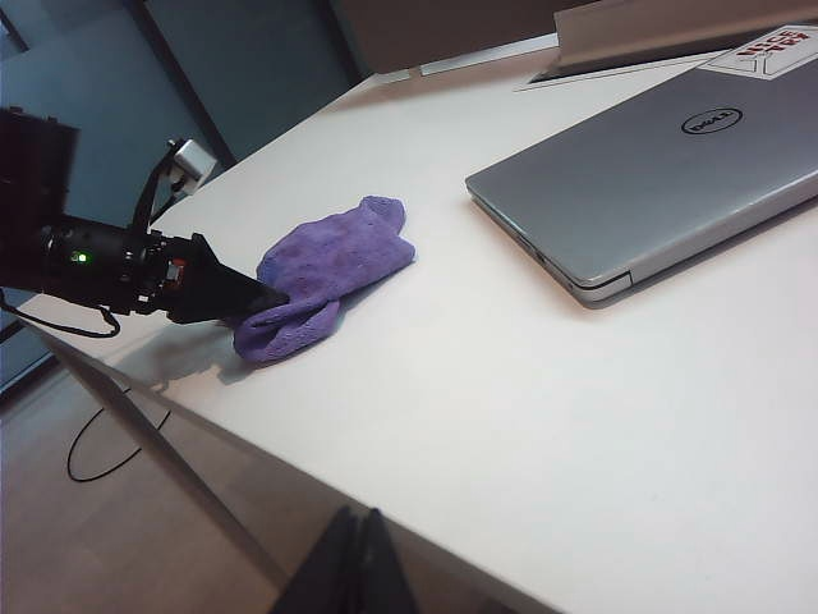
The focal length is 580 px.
**How far off are the gripper fingertips from the silver-grey laptop, in centimeters?**
Around 34.1 cm.

**Test item: indicate whether the purple rag is located left or right of the gripper.**
Left.

**The purple rag: still ahead of the fingertips after they advance 46 cm in the direction they face?**
No.

